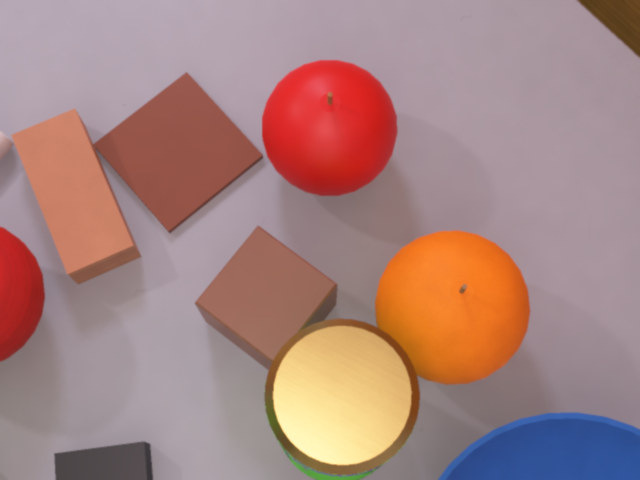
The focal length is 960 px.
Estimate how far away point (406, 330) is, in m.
0.471
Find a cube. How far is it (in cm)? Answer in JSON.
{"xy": [266, 297], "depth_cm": 48.5}
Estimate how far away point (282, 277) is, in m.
0.488
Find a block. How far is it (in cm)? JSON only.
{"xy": [75, 196], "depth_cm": 52.9}
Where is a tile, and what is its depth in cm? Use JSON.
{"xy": [178, 152], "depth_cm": 55.7}
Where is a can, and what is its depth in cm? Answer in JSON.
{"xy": [341, 399], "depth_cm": 40.1}
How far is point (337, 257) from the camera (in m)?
0.544
